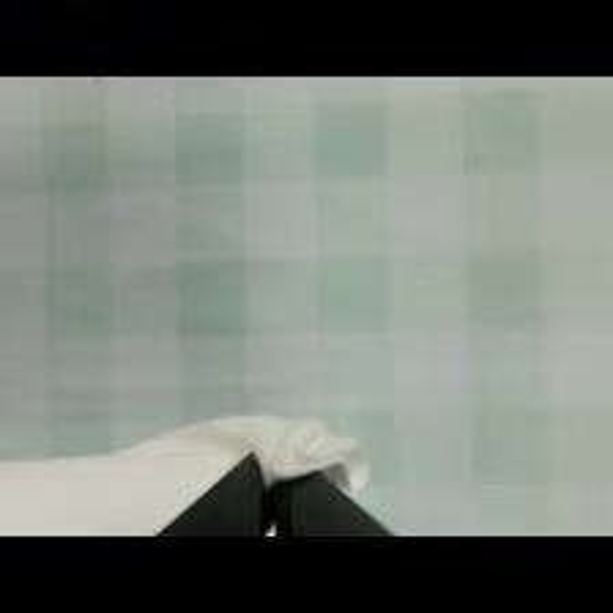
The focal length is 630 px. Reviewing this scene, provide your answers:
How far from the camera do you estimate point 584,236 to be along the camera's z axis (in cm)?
34.2

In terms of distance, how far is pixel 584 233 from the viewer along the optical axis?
34.2 centimetres

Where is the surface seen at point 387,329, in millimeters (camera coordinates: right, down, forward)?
(67, -6, 349)

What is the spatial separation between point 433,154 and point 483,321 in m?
0.098

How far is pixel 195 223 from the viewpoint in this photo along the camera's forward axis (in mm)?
365

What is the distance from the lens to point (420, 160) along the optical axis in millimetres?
353

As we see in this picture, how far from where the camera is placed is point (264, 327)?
35.9cm

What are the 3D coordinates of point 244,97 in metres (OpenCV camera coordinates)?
(-0.012, -0.141, 0.364)

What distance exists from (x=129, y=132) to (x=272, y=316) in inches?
5.42

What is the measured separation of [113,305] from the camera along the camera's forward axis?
366mm

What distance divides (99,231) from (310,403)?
15.9 cm

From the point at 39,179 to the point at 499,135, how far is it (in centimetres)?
26.7

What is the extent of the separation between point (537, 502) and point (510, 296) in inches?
4.36

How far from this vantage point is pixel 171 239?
0.365m

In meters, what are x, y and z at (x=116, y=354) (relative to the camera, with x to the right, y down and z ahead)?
(-0.087, 0.008, 0.365)

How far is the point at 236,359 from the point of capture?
14.14 inches

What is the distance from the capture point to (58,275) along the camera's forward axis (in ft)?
1.213

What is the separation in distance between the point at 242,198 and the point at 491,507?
22.1cm
